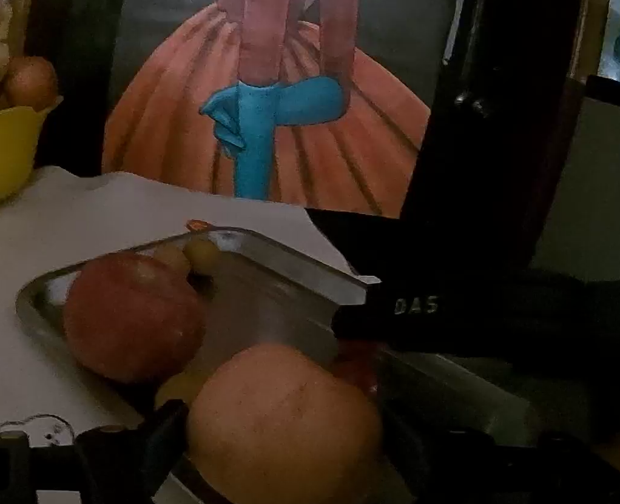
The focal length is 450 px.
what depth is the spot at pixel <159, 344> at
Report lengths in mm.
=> In this image, the depth of the spot at pixel <159, 344> is roughly 178 millimetres.
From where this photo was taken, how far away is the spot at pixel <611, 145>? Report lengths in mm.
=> From the viewpoint of this photo, the spot at pixel <611, 145> is 604 millimetres away.
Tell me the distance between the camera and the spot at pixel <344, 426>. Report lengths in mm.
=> Measured from the camera, the spot at pixel <344, 426> is 109 millimetres away.
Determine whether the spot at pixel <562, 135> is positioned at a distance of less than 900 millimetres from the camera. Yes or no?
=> Yes
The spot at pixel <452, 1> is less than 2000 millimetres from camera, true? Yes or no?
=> Yes
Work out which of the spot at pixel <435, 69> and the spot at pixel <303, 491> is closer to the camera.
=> Of the spot at pixel <435, 69> and the spot at pixel <303, 491>, the lower depth value goes to the spot at pixel <303, 491>.
